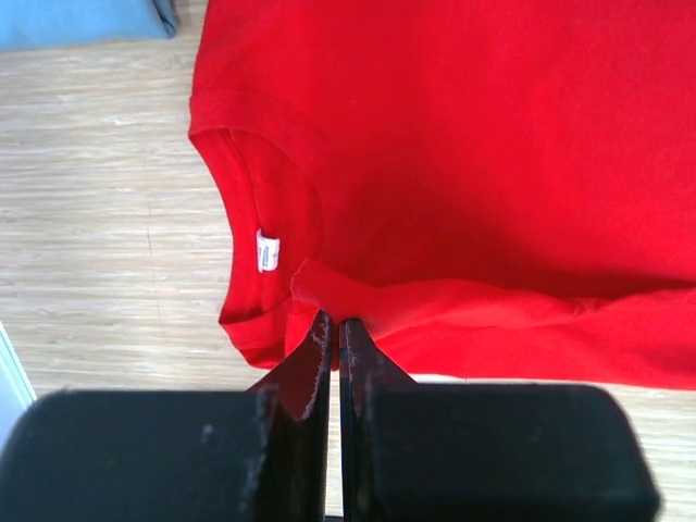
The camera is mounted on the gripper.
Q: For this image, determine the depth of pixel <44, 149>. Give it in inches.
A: I'd say 12.7 inches.
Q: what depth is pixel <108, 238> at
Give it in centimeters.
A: It's 34.8 centimeters away.
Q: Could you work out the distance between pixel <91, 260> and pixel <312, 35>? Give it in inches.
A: Approximately 10.2 inches.
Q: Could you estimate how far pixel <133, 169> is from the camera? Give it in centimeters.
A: Somewhere near 31.8 centimeters.
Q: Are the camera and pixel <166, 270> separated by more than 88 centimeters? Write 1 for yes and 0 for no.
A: 0
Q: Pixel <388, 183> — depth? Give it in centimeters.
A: Roughly 29.1 centimeters from the viewpoint.
